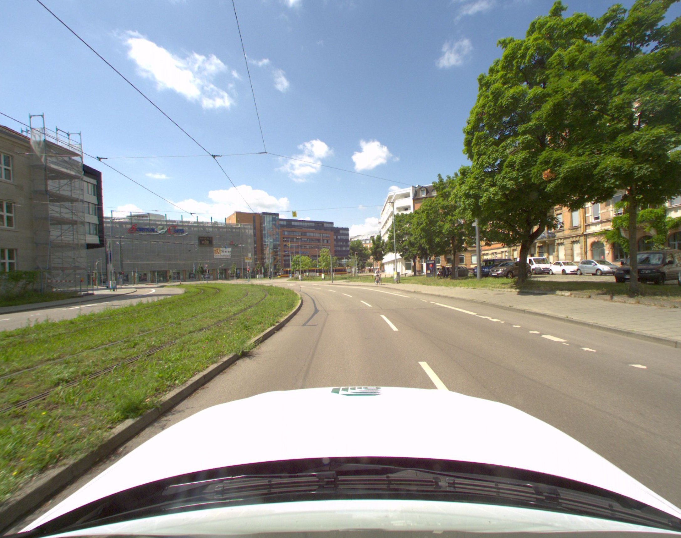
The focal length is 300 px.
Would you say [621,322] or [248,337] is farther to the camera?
[621,322]

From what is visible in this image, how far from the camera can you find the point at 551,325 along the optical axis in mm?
8223

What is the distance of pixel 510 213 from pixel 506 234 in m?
2.08

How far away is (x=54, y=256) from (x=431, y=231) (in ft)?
105

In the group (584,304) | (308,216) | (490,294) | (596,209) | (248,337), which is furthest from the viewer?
(596,209)

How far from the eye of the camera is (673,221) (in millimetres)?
23005

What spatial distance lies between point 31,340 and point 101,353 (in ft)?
12.6

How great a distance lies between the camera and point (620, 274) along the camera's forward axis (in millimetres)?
14319

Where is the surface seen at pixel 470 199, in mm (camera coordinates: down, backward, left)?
(-3096, -13510, -5880)

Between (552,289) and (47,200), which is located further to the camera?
(47,200)

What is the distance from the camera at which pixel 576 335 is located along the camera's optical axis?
6897 mm

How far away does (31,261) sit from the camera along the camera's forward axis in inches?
996

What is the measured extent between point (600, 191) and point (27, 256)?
37195mm

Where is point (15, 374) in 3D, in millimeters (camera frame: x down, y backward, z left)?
(1633, -4964, 5059)

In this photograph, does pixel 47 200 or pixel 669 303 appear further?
pixel 47 200

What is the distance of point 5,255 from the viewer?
23694mm

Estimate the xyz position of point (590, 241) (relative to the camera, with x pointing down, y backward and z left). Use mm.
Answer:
(-2968, -31936, -27170)

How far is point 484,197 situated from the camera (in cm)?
1303

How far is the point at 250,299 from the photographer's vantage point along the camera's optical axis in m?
18.3

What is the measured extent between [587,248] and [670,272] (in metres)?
22.1

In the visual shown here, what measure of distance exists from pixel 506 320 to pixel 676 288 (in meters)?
7.55

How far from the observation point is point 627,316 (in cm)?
805

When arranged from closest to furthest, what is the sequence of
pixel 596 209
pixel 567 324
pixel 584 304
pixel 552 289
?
pixel 567 324, pixel 584 304, pixel 552 289, pixel 596 209
